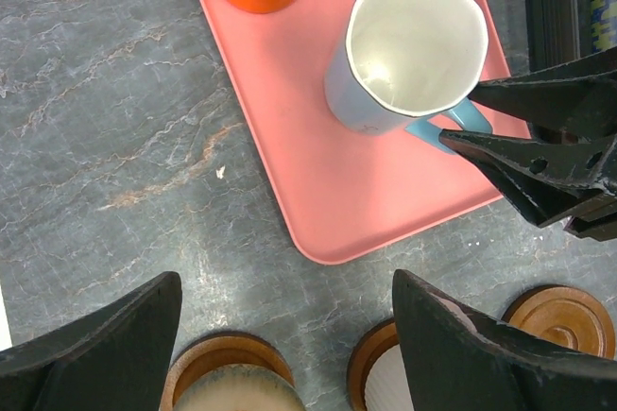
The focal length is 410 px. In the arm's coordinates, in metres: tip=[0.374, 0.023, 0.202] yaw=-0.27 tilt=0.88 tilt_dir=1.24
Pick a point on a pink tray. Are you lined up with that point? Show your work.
Pink tray: at (368, 189)
Where the gripper would land if lowered vertically: (269, 249)
Gap right in the image: about 0.083 m
Gap up in the image: about 0.049 m
Image right, in the arm's axes = (cos(yaw), sin(yaw)) = (cos(-0.27), sin(-0.27)) = (0.964, -0.267)
Image up, in the arm's axes = (-sin(yaw), cos(yaw)) = (0.267, 0.964)
Move = gap right * image right + gap up * image up = 0.083 * (0.964, -0.267) + 0.049 * (0.267, 0.964) = (0.093, 0.025) m
New position = tip + move = (0.374, 0.023) + (0.093, 0.025) = (0.467, 0.048) m
Length of the move = sqrt(0.093^2 + 0.025^2) = 0.096 m
Lined up (within 0.02 m)? 0.096 >= 0.02, so no
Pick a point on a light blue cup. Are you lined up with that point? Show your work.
Light blue cup: at (409, 56)
Where the gripper would land if lowered vertically: (269, 249)
Gap right in the image: about 0.098 m
Gap up in the image: about 0.138 m
Image right, in the arm's axes = (cos(yaw), sin(yaw)) = (cos(-0.27), sin(-0.27)) = (0.964, -0.267)
Image up, in the arm's axes = (-sin(yaw), cos(yaw)) = (0.267, 0.964)
Move = gap right * image right + gap up * image up = 0.098 * (0.964, -0.267) + 0.138 * (0.267, 0.964) = (0.131, 0.107) m
New position = tip + move = (0.374, 0.023) + (0.131, 0.107) = (0.505, 0.130) m
Length of the move = sqrt(0.131^2 + 0.107^2) = 0.169 m
Lined up (within 0.02 m)? 0.169 >= 0.02, so no
